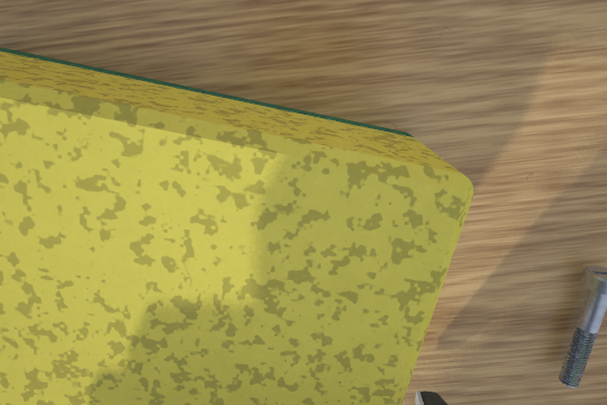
jaw alignment to the bolt (m): right: 0.07, up: 0.02
end effector tip to the sponge distance (m): 0.07
TCP delta to the surface at 233,30 (m): left: 0.02, up: 0.09, forward: 0.01
the surface at 180,32 vertical displacement from end effector boresight, wrist camera (m): up: 0.09
the bolt depth value (m): 0.11
left/right shift for the surface at 180,32 (m): left: 0.03
